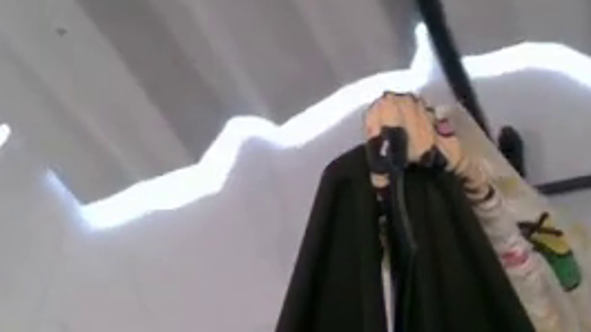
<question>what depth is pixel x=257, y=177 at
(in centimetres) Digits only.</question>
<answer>131.1</answer>
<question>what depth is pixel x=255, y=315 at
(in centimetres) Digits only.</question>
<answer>115.5</answer>
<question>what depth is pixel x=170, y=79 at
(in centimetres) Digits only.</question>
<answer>134.7</answer>
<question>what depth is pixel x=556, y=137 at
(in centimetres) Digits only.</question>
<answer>113.1</answer>
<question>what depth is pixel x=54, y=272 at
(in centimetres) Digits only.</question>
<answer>139.1</answer>
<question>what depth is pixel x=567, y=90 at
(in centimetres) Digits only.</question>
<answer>116.3</answer>
